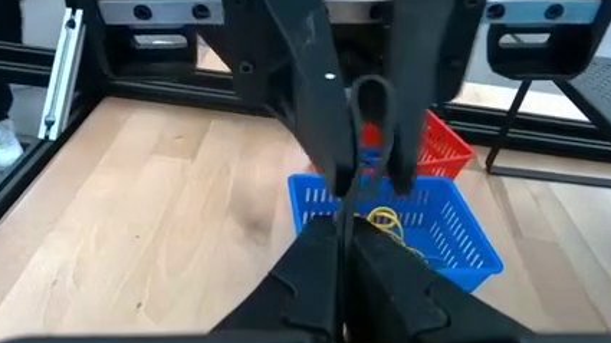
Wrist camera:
the spot at pixel (236, 138) vs the spot at pixel (209, 35) farther: spot at pixel (236, 138)
the spot at pixel (174, 224) depth value (cm): 42.1
the spot at pixel (174, 224) ↔ the spot at pixel (236, 138) distance (cm): 15.5
the spot at pixel (132, 259) depth (cm): 38.4
